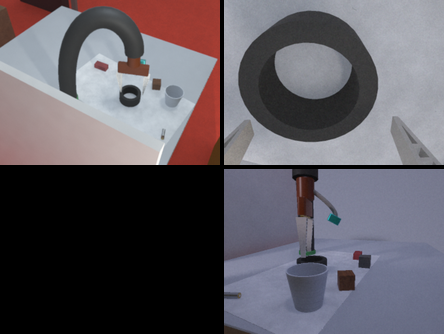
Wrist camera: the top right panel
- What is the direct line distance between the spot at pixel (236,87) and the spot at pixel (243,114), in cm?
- Best guess: 3.4 centimeters.
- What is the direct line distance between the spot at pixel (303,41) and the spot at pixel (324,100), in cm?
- Best guess: 8.7 centimeters.
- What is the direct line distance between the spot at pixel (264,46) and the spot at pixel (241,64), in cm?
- Best guess: 2.2 centimeters.
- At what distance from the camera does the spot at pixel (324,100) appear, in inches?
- About 7.7 inches.
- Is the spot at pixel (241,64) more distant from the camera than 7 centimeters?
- Yes
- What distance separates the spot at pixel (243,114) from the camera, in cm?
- Roughly 20.7 centimeters from the viewpoint.
